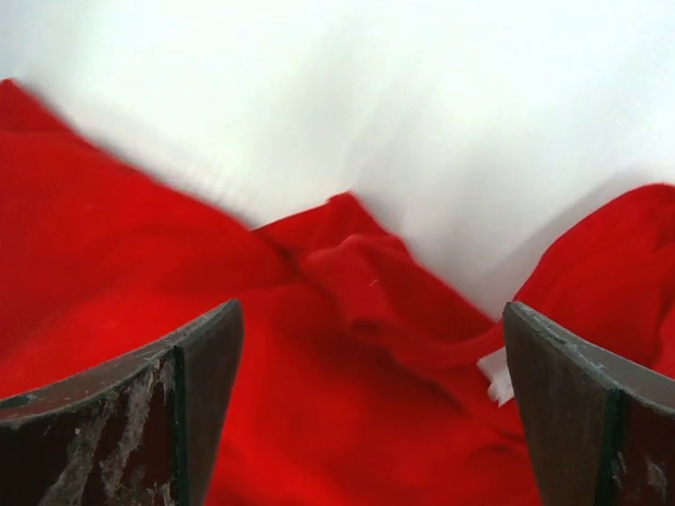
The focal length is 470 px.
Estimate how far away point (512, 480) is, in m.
0.184
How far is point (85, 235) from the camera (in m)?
0.215
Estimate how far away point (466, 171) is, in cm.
21.2
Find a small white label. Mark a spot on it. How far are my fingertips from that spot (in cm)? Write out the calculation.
Where the fingertips would meet: pixel (372, 313), depth: about 14.9 cm
Small white label: pixel (496, 375), depth: about 18.1 cm
Forward = object depth - fingertip depth = 18.1 - 14.9 = 3.2 cm
Right of the fingertips: about 4.7 cm
Down from the fingertips: about 2.8 cm
Distance = sqrt(forward^2 + right^2 + down^2) = sqrt(3.2^2 + 4.7^2 + 2.8^2) = 6.3 cm
